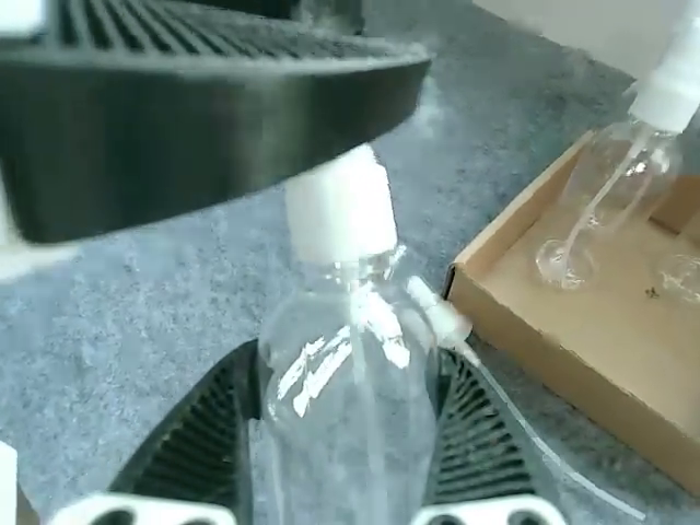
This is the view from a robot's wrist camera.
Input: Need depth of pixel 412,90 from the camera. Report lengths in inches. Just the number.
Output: 4.4
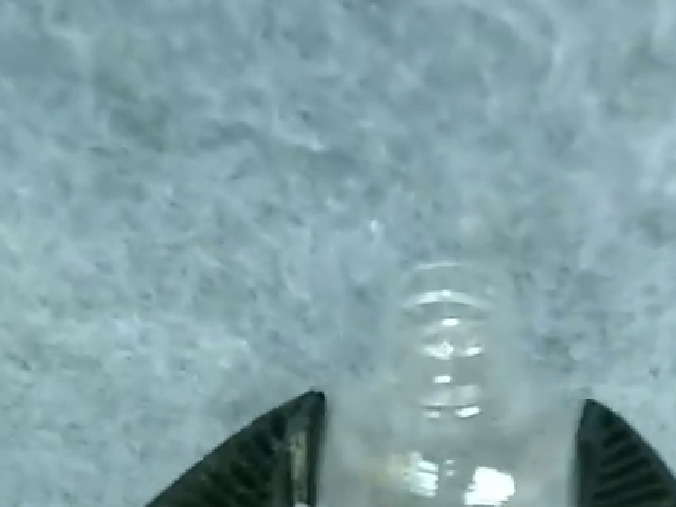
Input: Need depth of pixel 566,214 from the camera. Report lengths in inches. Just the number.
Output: 4.1
